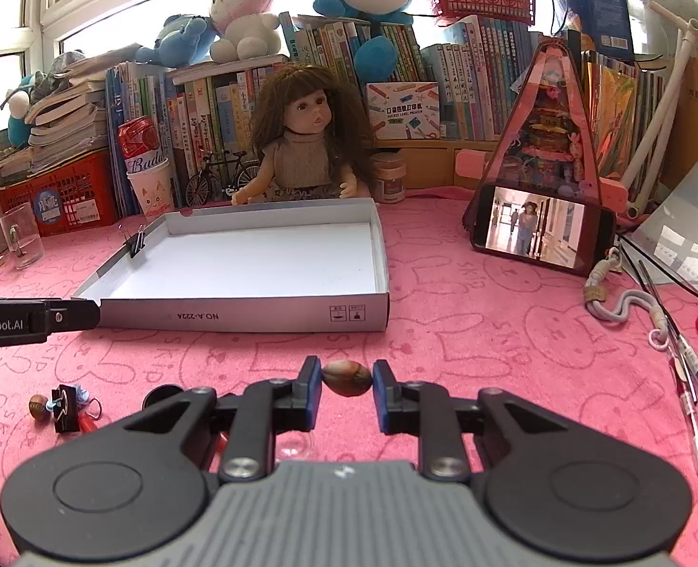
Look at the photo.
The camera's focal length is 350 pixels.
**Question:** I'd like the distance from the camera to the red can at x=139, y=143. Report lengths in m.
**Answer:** The camera is 0.463 m from the red can at x=139, y=143.

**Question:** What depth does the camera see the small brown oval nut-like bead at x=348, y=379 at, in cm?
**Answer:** 12.8 cm.

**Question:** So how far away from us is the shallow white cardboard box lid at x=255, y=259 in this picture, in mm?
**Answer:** I'd say 386 mm.

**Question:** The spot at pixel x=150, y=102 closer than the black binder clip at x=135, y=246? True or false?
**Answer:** False

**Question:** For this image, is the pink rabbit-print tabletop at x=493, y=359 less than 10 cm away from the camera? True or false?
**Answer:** False

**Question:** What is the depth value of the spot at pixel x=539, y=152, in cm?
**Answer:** Approximately 34.6 cm.

